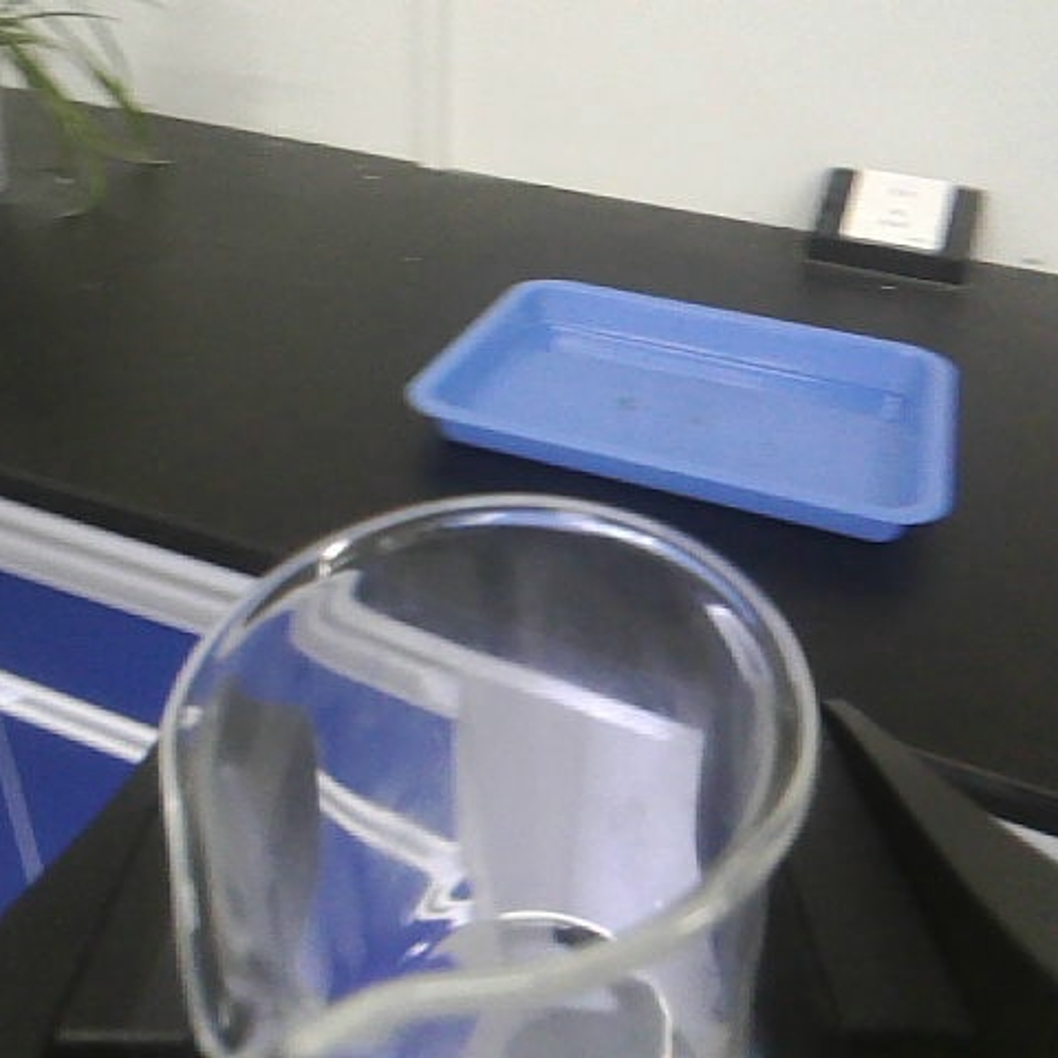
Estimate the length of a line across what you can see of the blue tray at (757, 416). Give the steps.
Physical span ≈ 33.6 cm
Edges: (442, 353), (952, 455)
Apparent span = sqrt((952 - 442)^2 + (455 - 353)^2) = 520 px
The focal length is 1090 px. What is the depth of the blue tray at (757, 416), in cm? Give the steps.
Distance = focal length * physical span / apparent span = 1090 * 33.6 / 520 = 70.4 cm
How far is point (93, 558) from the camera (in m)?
0.695
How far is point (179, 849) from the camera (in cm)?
9.2
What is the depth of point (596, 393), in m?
0.785
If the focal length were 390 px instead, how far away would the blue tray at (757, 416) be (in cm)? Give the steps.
Distance = focal length * physical span / apparent span = 390 * 33.6 / 520 = 25.2 cm
